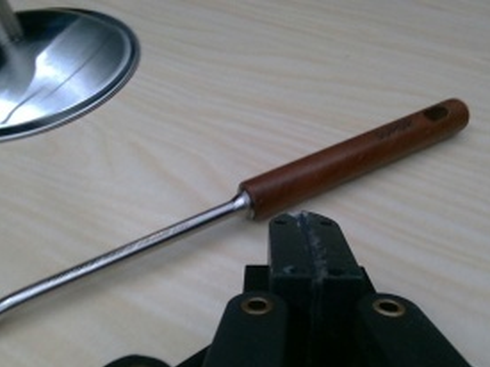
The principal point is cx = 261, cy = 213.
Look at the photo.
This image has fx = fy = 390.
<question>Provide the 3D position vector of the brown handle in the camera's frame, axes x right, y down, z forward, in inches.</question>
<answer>[0.9, -0.7, 6.6]</answer>
